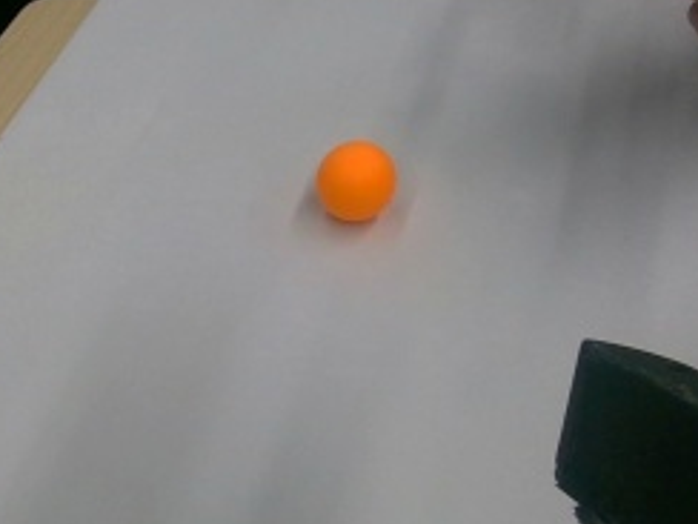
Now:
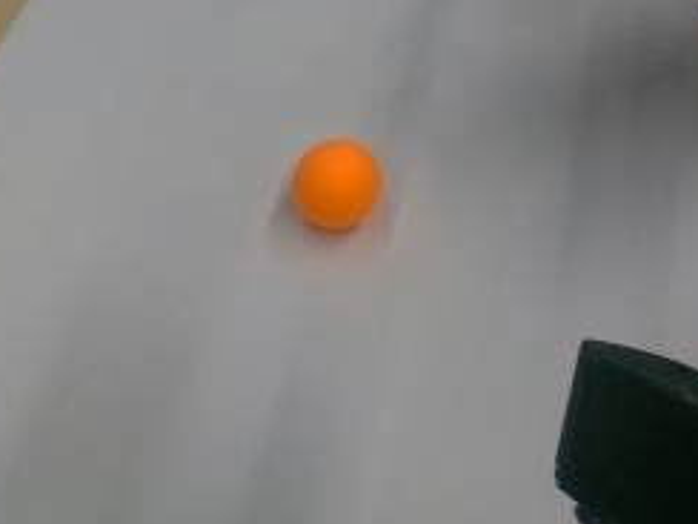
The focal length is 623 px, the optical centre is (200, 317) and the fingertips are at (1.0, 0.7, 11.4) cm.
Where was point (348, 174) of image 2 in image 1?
[367, 171]
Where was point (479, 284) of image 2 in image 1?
[483, 273]
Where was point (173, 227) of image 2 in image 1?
[207, 221]
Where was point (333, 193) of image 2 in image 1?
[353, 188]
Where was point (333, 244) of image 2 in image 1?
[352, 236]
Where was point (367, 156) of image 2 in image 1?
[385, 155]
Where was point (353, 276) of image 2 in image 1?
[369, 264]
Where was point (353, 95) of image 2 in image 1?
[375, 106]
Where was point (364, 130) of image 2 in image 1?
[383, 133]
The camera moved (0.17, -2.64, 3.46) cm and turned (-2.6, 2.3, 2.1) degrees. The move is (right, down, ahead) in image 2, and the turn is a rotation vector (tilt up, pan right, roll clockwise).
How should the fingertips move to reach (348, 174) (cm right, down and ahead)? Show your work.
Match in image 1: (367, 171)
Lens distortion: small
Corrected for the turn = (367, 171) rotated by (2.6, -2.3, -2.1) degrees = (336, 137)
Parallax in y = 137 − 174 = -37 px
Pixels from centre = 137 − 317 = -180 px
Depth = (focal length × move down − pixels from centre × move ahead) / parallax = (623 × (-2.64) − (-180) × 3.46) / (-37) = (-1644.72 − (-622.8)) / (-37) = -1021.92 / (-37) = 27.6 cm
Right of the camera = (x − centre x) × depth / focal length = (348 − 200) × 27.6 / 623 = 6.6 cm
Down from the camera = (y − centre y) × depth / focal length = (174 − 317) × 27.6 / 623 = -6.3 cm
Offset = (right, down, depth) − fingertips = (6.6, -6.3, 27.6) − (1.0, 0.7, 11.4) = (5.6, -7.0, 16.2) cm
Would closing now pinch that exact spot? no
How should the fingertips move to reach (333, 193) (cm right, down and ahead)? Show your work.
Match in image 1: (353, 188)
Lens distortion: small
Corrected for the turn = (353, 188) rotated by (2.6, -2.3, -2.1) degrees = (323, 154)
Parallax in y = 154 − 193 = -39 px
Pixels from centre = 154 − 317 = -163 px
Depth = (focal length × move down − pixels from centre × move ahead) / parallax = (623 × (-2.64) − (-163) × 3.46) / (-39) = (-1644.72 − (-563.98)) / (-39) = -1080.74 / (-39) = 27.7 cm
Right of the camera = (x − centre x) × depth / focal length = (333 − 200) × 27.7 / 623 = 5.9 cm
Down from the camera = (y − centre y) × depth / focal length = (193 − 317) × 27.7 / 623 = -5.5 cm
Offset = (right, down, depth) − fingertips = (5.9, -5.5, 27.7) − (1.0, 0.7, 11.4) = (4.9, -6.2, 16.3) cm
Would closing now pinch that exact spot? no
